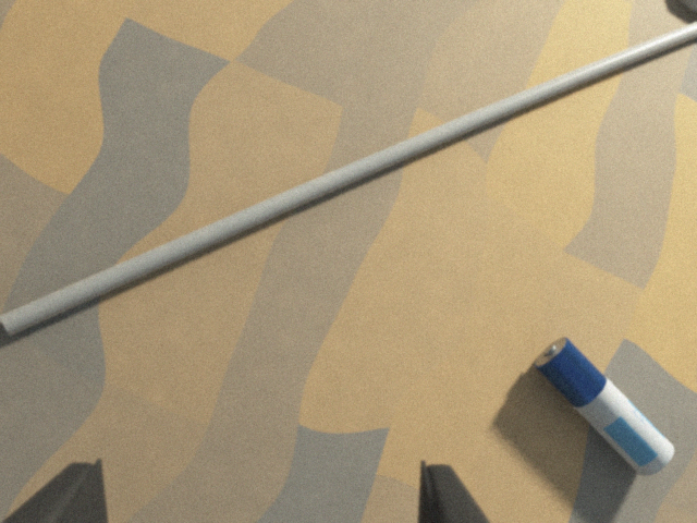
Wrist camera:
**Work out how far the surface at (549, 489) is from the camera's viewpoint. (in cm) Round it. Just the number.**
22

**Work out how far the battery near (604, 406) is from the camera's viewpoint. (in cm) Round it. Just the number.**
22

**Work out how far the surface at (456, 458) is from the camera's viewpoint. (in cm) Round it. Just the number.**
21

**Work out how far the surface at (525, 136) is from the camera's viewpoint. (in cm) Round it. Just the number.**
25

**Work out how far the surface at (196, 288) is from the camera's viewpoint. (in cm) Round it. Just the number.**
21

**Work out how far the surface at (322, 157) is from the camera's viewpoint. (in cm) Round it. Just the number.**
23

